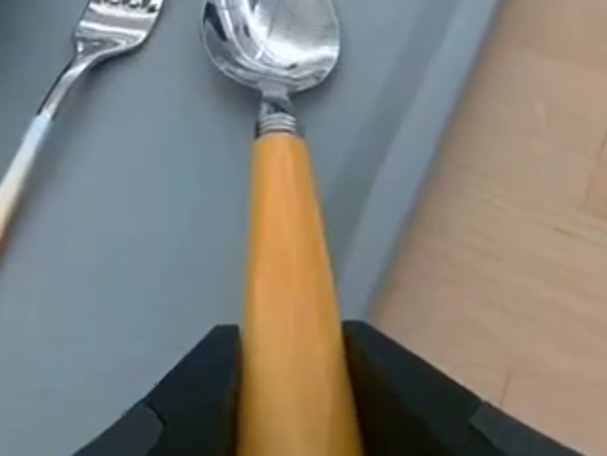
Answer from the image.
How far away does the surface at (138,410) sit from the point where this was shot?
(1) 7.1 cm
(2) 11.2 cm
1

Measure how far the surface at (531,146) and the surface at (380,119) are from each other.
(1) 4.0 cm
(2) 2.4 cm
1

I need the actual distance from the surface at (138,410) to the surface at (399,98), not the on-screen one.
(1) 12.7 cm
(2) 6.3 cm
1

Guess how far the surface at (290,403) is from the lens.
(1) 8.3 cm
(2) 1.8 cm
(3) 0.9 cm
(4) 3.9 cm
1

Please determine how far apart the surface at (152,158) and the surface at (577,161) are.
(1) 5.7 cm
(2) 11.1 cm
2

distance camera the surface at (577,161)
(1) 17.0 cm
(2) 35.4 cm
1

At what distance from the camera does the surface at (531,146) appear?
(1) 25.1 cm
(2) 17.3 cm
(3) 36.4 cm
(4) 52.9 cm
2

